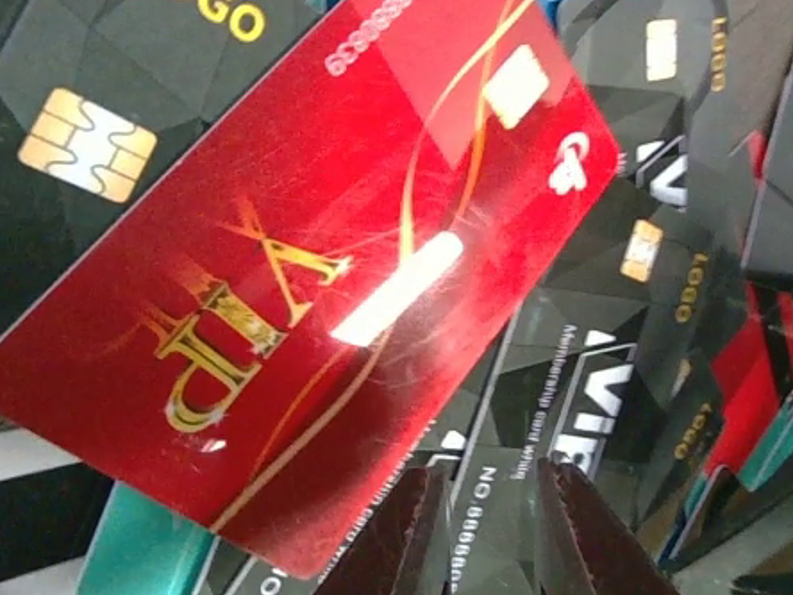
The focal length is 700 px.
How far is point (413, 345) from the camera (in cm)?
10.4
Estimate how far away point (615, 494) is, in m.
0.149
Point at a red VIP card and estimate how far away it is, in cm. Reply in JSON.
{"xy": [261, 338], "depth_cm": 8.8}
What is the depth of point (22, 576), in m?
0.079
